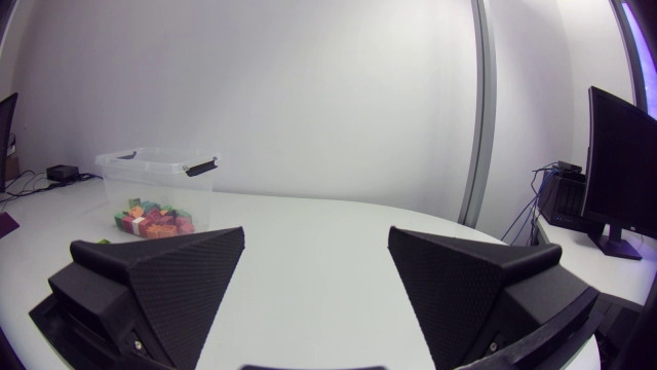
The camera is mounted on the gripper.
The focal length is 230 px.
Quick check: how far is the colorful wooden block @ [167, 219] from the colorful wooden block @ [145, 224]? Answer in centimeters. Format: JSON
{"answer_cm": 8.4}
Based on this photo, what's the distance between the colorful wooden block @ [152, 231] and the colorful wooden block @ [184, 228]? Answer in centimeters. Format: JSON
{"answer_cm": 8.5}
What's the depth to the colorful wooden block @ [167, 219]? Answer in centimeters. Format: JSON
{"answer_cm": 36.9}
